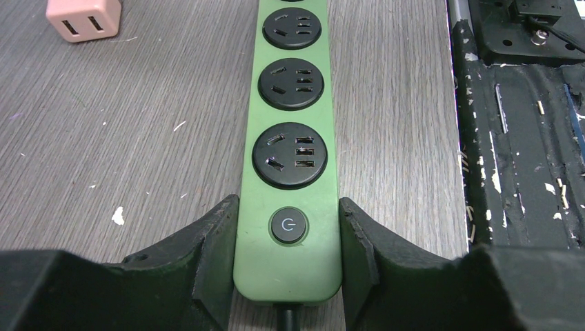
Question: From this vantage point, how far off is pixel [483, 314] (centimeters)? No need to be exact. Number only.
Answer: 4

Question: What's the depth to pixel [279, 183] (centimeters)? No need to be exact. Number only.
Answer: 14

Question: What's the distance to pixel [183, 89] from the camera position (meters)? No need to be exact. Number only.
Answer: 0.20

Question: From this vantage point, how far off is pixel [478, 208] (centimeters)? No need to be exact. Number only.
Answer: 16

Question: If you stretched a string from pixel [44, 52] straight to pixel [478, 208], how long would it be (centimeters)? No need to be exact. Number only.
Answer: 32

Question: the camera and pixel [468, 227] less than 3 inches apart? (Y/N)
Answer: N

